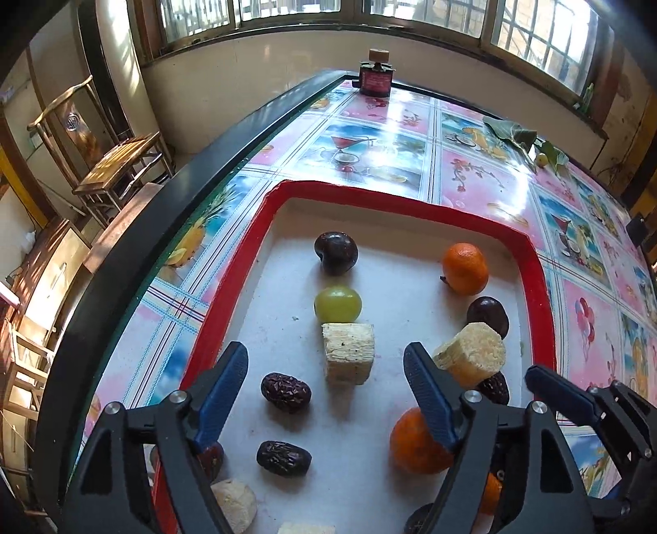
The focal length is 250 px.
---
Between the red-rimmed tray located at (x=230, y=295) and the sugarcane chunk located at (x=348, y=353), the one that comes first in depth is the sugarcane chunk.
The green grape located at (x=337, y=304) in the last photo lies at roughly 5 inches from the camera.
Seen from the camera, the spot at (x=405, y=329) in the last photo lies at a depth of 6 inches.
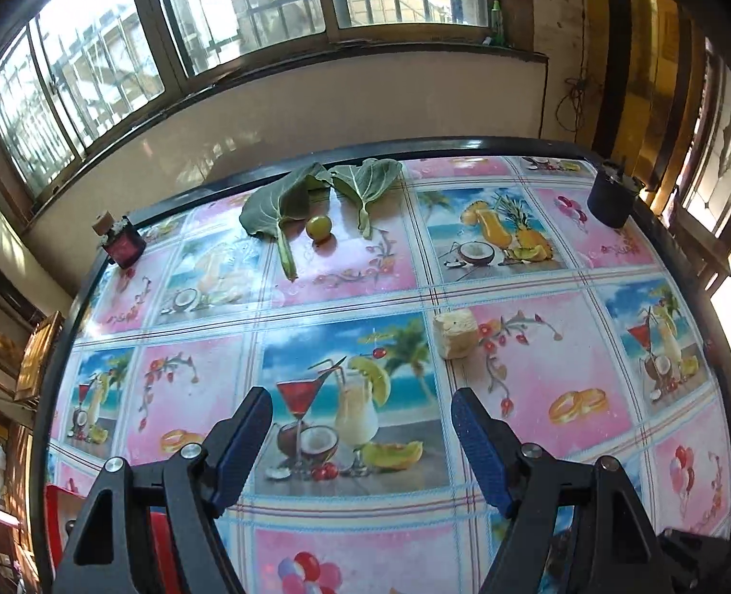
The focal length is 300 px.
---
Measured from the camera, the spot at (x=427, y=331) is 8 inches away.
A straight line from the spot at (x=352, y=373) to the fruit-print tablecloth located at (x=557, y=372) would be 6 inches long.
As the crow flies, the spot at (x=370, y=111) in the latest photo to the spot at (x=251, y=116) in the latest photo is 16 inches.
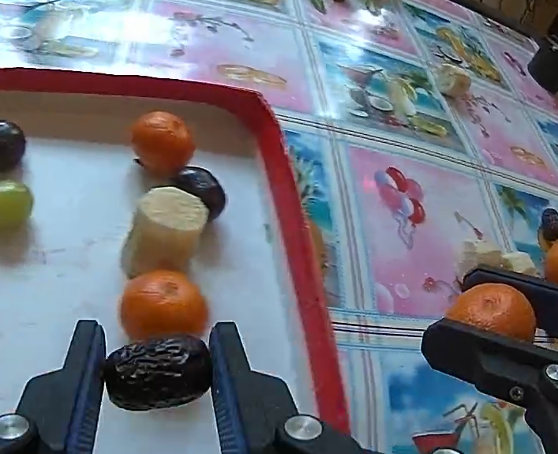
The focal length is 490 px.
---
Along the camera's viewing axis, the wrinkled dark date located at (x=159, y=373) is 4 inches out.
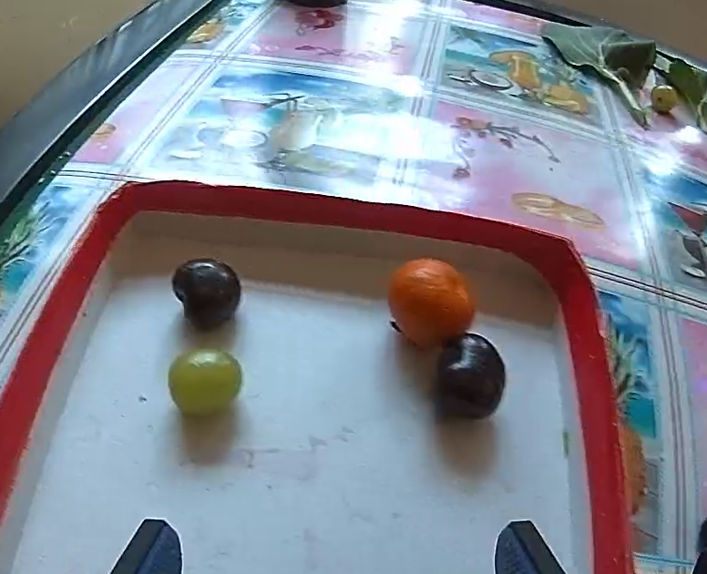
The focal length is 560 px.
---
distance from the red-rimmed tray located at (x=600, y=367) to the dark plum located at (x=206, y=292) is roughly 6 inches
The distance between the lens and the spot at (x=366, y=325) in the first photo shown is 5 inches.
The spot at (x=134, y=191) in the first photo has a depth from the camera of 35 inches.
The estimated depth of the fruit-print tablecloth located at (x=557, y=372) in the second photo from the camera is 7 inches.
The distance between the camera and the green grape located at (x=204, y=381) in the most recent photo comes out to 7 inches.
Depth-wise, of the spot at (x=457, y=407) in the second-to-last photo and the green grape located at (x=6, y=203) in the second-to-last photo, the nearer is the green grape located at (x=6, y=203) in the second-to-last photo.
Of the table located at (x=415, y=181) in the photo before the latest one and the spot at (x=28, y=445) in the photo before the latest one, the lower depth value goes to the spot at (x=28, y=445) in the photo before the latest one.
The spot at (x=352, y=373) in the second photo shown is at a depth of 8 inches.
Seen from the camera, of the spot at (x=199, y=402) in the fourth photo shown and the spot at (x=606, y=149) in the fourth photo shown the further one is the spot at (x=606, y=149) in the fourth photo shown.
